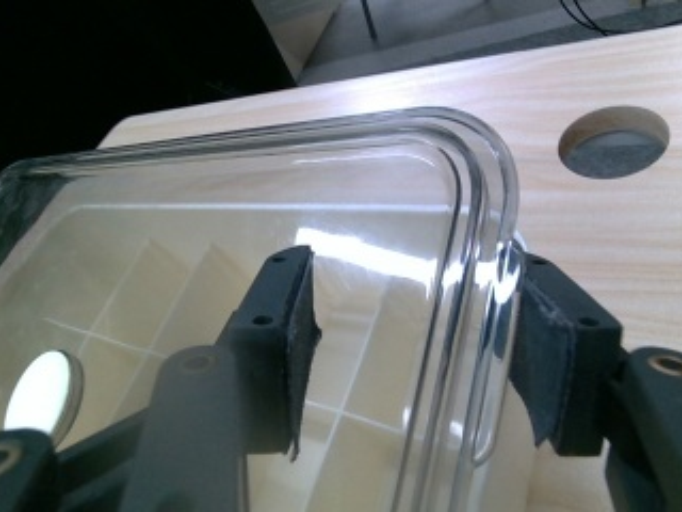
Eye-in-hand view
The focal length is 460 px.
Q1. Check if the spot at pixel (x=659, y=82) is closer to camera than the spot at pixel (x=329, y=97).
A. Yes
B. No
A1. A

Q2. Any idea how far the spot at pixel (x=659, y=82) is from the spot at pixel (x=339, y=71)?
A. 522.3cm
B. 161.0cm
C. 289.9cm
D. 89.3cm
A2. B

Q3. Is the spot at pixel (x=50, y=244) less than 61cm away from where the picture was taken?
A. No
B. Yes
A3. B

